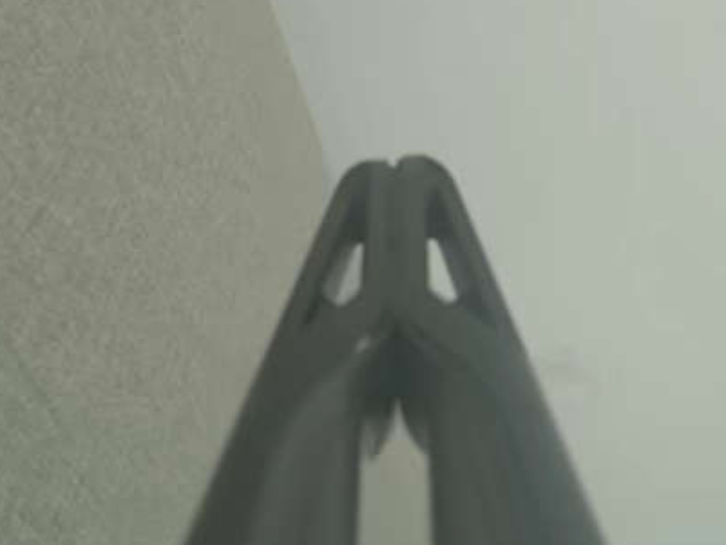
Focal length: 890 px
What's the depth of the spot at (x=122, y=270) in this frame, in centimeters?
About 27.4 cm.
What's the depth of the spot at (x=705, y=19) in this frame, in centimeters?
About 64.1 cm.
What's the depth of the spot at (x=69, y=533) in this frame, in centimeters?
About 24.9 cm.
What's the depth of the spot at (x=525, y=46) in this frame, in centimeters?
About 67.6 cm.
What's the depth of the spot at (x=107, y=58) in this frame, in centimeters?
About 27.1 cm.
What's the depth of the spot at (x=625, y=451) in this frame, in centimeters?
About 106.7 cm.
